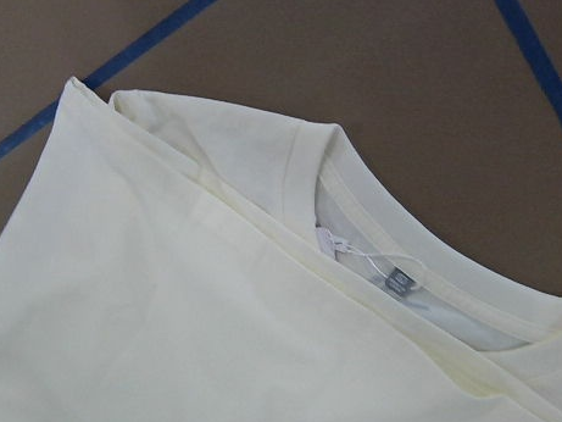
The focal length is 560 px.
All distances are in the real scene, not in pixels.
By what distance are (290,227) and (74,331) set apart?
0.179m

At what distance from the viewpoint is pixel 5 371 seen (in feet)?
1.407

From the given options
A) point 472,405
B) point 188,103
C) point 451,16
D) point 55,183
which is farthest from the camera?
point 55,183

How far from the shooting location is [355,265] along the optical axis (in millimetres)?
331

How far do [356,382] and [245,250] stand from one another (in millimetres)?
105

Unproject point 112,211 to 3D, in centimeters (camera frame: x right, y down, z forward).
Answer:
(-11.2, 0.0, 37.6)

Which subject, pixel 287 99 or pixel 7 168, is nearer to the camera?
pixel 287 99

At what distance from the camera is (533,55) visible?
0.941ft

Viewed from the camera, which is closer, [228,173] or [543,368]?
[543,368]

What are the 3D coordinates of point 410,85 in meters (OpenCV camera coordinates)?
(0.071, -0.069, 0.309)

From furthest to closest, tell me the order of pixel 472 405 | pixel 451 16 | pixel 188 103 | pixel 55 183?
pixel 55 183 → pixel 188 103 → pixel 472 405 → pixel 451 16

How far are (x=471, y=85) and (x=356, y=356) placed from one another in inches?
6.68

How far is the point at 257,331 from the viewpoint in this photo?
360 mm

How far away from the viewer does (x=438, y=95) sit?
30.5cm

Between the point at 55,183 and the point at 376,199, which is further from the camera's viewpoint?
the point at 55,183

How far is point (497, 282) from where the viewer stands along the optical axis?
0.308 metres

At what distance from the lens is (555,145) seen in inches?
11.46

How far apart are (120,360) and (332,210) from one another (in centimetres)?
18.4

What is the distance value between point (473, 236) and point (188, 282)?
0.181 m

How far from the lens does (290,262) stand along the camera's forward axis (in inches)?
13.45

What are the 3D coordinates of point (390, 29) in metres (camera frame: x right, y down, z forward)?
(0.060, -0.100, 0.307)

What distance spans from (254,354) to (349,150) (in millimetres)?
143

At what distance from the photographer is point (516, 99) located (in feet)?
0.962
